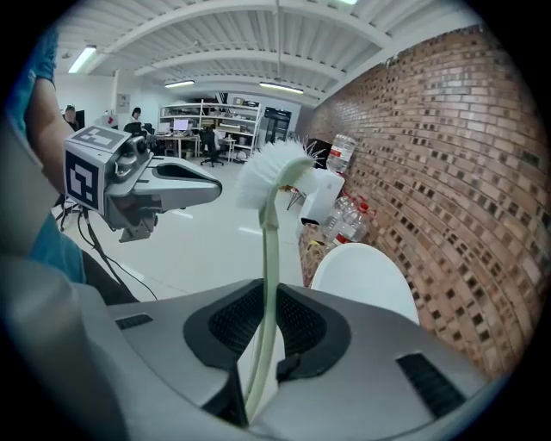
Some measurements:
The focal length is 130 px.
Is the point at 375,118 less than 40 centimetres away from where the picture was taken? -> No.
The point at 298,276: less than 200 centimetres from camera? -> Yes.
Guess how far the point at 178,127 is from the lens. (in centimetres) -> Approximately 330.8 centimetres.
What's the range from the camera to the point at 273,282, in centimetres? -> Approximately 10.1 centimetres.
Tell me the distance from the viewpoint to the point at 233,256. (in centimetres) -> Approximately 120.8 centimetres.
